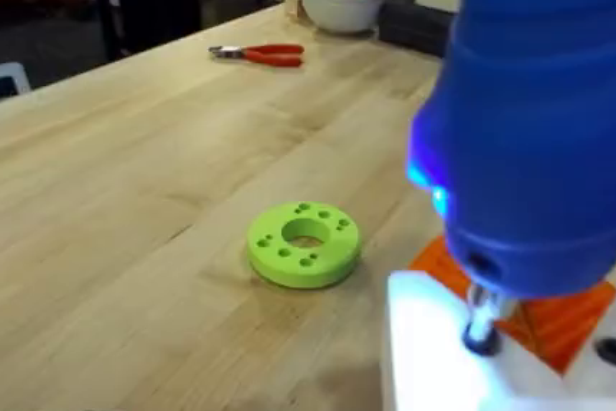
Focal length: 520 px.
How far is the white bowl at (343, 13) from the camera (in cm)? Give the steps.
True span ≈ 12.5 cm
Edge pixels: (303, 2), (382, 2)
Span in the image = 382 - 303 = 79 px
Depth = focal length · true span / span in the image = 520 · 12.5 / 79 = 82.3 cm
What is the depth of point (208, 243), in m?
0.42
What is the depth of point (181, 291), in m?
0.38
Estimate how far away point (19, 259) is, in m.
0.39
